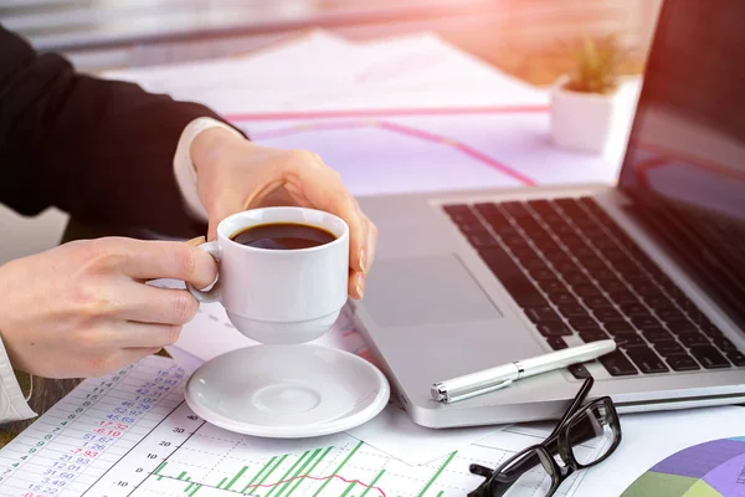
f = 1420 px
Looking at this photo, what's the depth of the white coffee cup?
roughly 80.5 centimetres
How far off is the silver pen from whoever took this picture?
roughly 85.6 centimetres
Would you say the white saucer sits under 100 centimetres away from the camera?
yes
Next: the point at x=465, y=160 or the pen clip, which is closer to the camera?
the pen clip
The white plant pot at x=581, y=118 and the white coffee cup at x=279, y=277: distance?
roughly 62.4 centimetres
